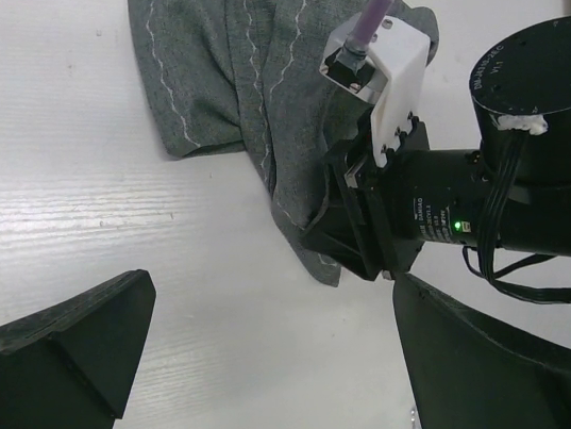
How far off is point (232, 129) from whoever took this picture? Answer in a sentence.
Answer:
As far as I can tell, point (232, 129) is 339 millimetres from the camera.
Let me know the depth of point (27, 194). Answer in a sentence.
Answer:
Point (27, 194) appears at a camera distance of 287 millimetres.
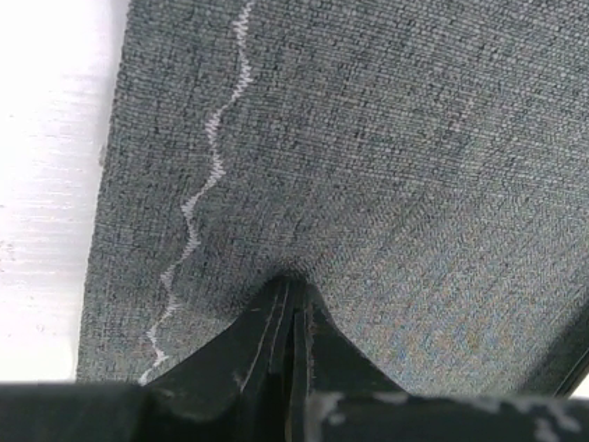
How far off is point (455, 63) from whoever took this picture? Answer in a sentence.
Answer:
As far as I can tell, point (455, 63) is 114 millimetres from the camera.
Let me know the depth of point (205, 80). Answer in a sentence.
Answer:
Point (205, 80) appears at a camera distance of 107 millimetres.
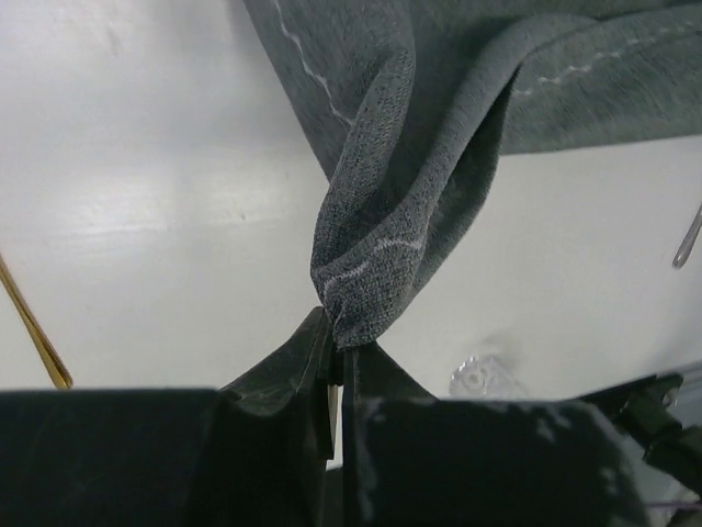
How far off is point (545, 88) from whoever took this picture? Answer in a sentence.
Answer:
As far as I can tell, point (545, 88) is 289 millimetres from the camera.
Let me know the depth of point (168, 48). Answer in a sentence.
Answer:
Point (168, 48) appears at a camera distance of 253 millimetres.
